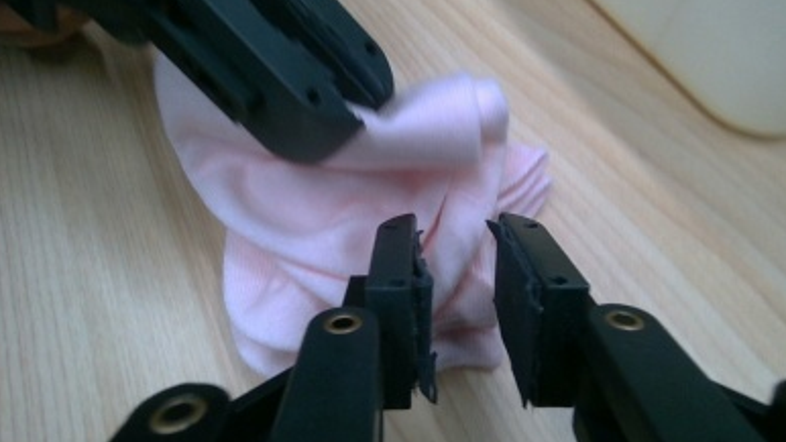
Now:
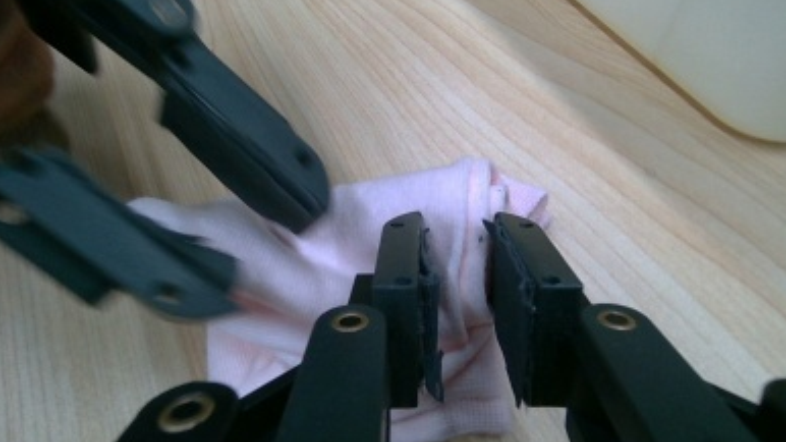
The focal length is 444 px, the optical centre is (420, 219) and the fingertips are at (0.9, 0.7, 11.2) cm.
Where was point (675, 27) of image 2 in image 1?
[674, 20]
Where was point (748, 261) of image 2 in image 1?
[726, 238]
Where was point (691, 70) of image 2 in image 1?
[685, 62]
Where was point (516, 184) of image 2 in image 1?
[516, 145]
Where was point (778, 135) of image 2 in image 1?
[761, 126]
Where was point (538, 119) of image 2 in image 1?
[541, 97]
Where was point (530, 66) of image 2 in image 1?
[535, 47]
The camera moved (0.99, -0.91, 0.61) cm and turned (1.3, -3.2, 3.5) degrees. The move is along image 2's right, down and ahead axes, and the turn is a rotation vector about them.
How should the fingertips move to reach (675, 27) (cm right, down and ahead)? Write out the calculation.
Match in image 1: (674, 20)
Lens distortion: small
With the camera's turn undone = (674, 20) rotated by (-1.3, 3.2, -3.5) degrees = (692, 9)
Disparity in y = 9 - 27 = -18 px
Pixels from centre = 9 - 219 = -210 px
Depth = (focal length · move down - pixels from centre · move ahead) / disparity = (444 · (-0.91) - (-210) · 0.61) / (-18) = (-404.04 - (-128.1)) / (-18) = -275.94 / (-18) = 15.3 cm
Right of the camera = (x - centre x) · depth / focal length = (675 - 420) · 15.3 / 444 = 8.8 cm
Down from the camera = (y - centre y) · depth / focal length = (27 - 219) · 15.3 / 444 = -6.6 cm
Offset = (right, down, depth) - fingertips = (8.8, -6.6, 15.3) - (0.9, 0.7, 11.2) = (7.9, -7.3, 4.1) cm
Between the fingers? no
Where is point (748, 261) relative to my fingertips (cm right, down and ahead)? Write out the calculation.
Match in image 1: (726, 238)
Lens distortion: small
With the camera's turn undone = (726, 238) rotated by (-1.3, 3.2, -3.5) degrees = (765, 229)
Disparity in y = 229 - 261 = -32 px
Pixels from centre = 229 - 219 = 10 px
Depth = (focal length · move down - pixels from centre · move ahead) / disparity = (444 · (-0.91) - 10 · 0.61) / (-32) = (-404.04 - 6.1) / (-32) = -410.14 / (-32) = 12.8 cm
Right of the camera = (x - centre x) · depth / focal length = (748 - 420) · 12.8 / 444 = 9.5 cm
Down from the camera = (y - centre y) · depth / focal length = (261 - 219) · 12.8 / 444 = 1.2 cm
Offset = (right, down, depth) - fingertips = (9.5, 1.2, 12.8) - (0.9, 0.7, 11.2) = (8.6, 0.5, 1.6) cm
Between the fingers? no
